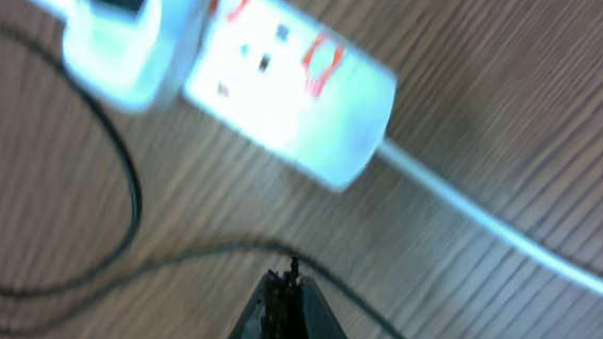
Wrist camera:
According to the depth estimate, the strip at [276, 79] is 17.5 centimetres from the camera.
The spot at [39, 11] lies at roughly 20.1 centimetres from the camera.
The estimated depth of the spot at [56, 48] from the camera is 20.5 centimetres.
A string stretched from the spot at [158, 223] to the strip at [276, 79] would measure 12.5 centimetres.
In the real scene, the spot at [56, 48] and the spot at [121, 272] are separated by 15.0 centimetres, point to point.
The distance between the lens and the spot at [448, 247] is 21.2 centimetres.
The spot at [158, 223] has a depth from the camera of 22.3 centimetres.
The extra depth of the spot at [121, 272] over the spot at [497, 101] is 4.1 centimetres.
